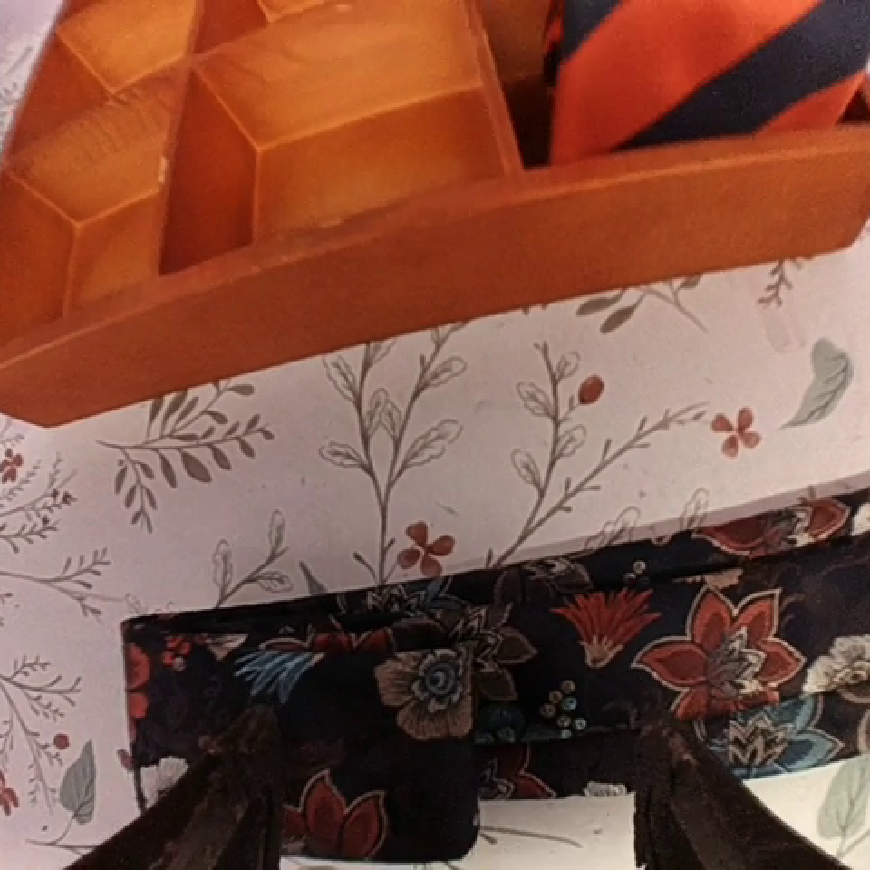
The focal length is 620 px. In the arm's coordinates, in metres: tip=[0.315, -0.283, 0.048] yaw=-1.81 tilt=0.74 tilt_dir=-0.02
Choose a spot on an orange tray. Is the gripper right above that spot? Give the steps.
Orange tray: at (426, 254)
Spot straight below the gripper: (473, 723)
Error right in the image ≈ -0.009 m
Error up in the image ≈ 0.096 m
Image right, in the arm's axes = (cos(yaw), sin(yaw)) = (cos(-1.81), sin(-1.81)) = (-0.237, -0.972)
Image up, in the arm's axes = (-sin(yaw), cos(yaw)) = (0.972, -0.237)
Move = error right · image right + error up · image up = -0.009 · (-0.237, -0.972) + 0.096 · (0.972, -0.237) = (0.095, -0.014) m
Target = tip + move = (0.315, -0.283) + (0.095, -0.014) = (0.410, -0.297) m
Distance to move = √(0.095² + (-0.014)²) = 0.096 m
Lined up (within 0.02 m)? 0.096 ≥ 0.02, so no
